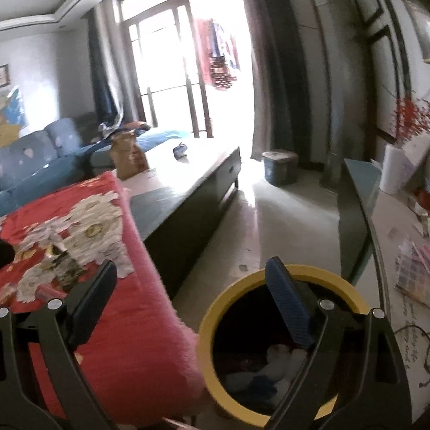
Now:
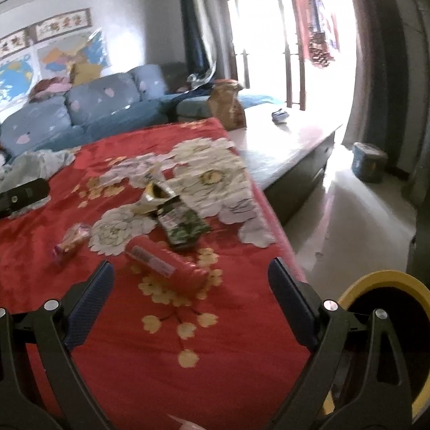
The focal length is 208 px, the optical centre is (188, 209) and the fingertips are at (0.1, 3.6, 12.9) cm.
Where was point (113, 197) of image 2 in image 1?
[29, 259]
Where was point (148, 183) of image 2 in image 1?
[49, 245]
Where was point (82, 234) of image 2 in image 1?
[10, 290]
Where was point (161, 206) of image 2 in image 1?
[55, 261]
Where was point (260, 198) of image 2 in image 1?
[130, 239]
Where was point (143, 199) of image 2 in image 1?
[45, 257]
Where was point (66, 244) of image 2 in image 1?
[1, 299]
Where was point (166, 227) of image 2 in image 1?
[58, 275]
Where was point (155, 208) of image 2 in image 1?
[52, 263]
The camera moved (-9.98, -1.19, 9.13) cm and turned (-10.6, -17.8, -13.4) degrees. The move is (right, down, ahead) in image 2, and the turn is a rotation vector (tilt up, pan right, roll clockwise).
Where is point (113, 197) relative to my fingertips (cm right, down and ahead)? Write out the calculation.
In image 1: (29, 259)
Lens distortion: too large to triangulate
Estimated depth ~ 34.5 cm
Right of the camera ~ -13.2 cm
Down from the camera ~ -2.1 cm
Offset = (right, down, depth) - fingertips = (-13.2, -2.1, 34.5) - (0.1, 3.6, 12.9) = (-13.3, -5.7, 21.6) cm
Would closing now pinch that exact spot? no
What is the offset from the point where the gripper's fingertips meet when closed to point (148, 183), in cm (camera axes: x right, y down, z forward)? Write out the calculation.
In image 1: (49, 245)
Lens distortion: too large to triangulate
Estimated depth ~ 33.0 cm
Right of the camera ~ -6.5 cm
Down from the camera ~ -4.1 cm
Offset = (right, down, depth) - fingertips = (-6.5, -4.1, 33.0) - (0.1, 3.6, 12.9) = (-6.6, -7.7, 20.1) cm
Would closing now pinch that exact spot? no
